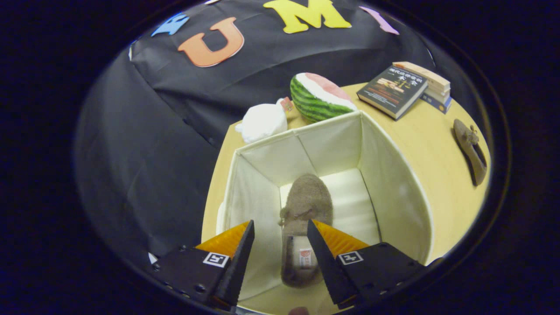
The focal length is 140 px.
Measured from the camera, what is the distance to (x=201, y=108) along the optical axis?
24.57 inches

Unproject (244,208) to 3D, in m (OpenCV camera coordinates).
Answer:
(-0.055, 0.079, 0.182)

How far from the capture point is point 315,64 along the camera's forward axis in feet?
1.60

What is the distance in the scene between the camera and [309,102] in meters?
0.33

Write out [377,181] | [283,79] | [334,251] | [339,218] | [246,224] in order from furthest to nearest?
[283,79] → [339,218] → [377,181] → [246,224] → [334,251]

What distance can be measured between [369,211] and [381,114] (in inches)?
13.51

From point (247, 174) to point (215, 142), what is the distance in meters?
0.73

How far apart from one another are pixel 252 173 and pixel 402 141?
0.37m

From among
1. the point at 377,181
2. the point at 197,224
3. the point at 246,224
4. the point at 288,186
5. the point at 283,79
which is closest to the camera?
the point at 246,224

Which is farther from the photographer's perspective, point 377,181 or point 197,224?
point 197,224

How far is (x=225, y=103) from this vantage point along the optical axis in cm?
62.7

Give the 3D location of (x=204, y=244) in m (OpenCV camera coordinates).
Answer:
(-0.063, 0.077, 0.077)

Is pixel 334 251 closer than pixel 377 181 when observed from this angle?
Yes

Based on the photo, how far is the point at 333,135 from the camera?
0.20 metres

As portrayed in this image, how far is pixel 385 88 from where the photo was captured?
1.029 feet

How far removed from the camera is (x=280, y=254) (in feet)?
0.66

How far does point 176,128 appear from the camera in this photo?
59.9cm

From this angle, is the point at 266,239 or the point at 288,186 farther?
the point at 288,186

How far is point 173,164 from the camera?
577mm

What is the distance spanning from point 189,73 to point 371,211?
0.91m

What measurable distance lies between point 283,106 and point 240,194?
1.165ft

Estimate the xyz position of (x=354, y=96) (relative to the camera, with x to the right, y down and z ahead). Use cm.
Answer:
(27.0, -27.8, 43.9)

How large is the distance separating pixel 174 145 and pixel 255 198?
26.89 inches
